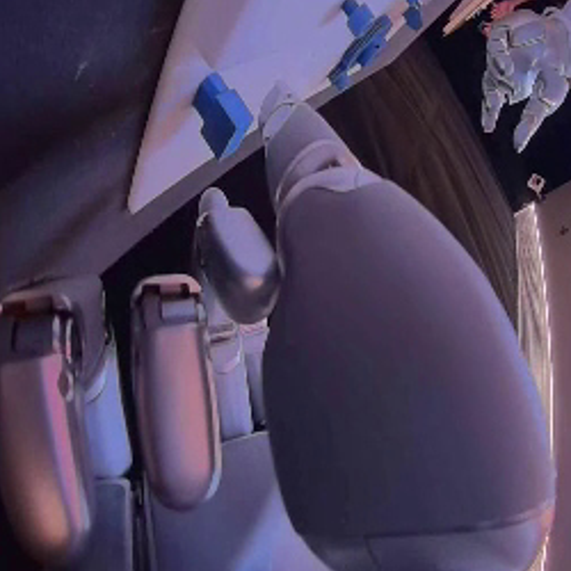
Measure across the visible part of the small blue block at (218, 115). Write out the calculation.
True span ≈ 2.1 cm
Opposite edges: (201, 128), (240, 100)
Apparent span = √((240 − 201)² + (128 − 100)²) = 48 px
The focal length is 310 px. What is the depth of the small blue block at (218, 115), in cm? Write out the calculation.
Distance = focal length × true span ÷ apparent span = 310 × 2.1 ÷ 48 = 13.6 cm
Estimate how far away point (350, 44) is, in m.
0.249
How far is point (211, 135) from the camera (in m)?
0.135
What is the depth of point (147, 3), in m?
0.076
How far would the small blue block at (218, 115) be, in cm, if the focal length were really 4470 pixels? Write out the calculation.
Distance = focal length × true span ÷ apparent span = 4470 × 2.1 ÷ 48 = 195.6 cm
